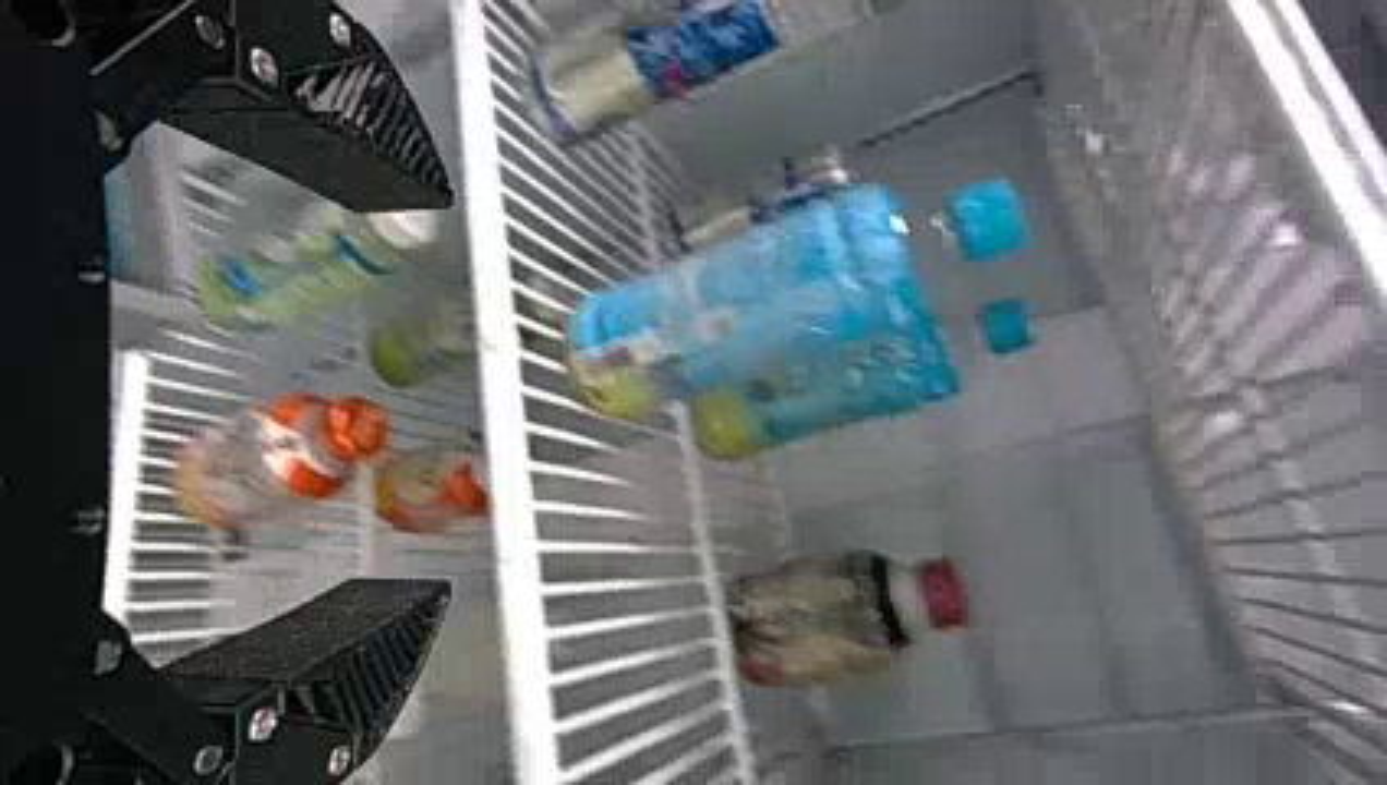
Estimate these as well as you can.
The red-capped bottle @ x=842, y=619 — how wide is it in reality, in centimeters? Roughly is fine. 6 cm
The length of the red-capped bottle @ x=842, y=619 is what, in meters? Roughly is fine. Roughly 0.13 m.
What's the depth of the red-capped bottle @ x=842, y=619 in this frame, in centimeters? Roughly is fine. Somewhere near 38 cm.
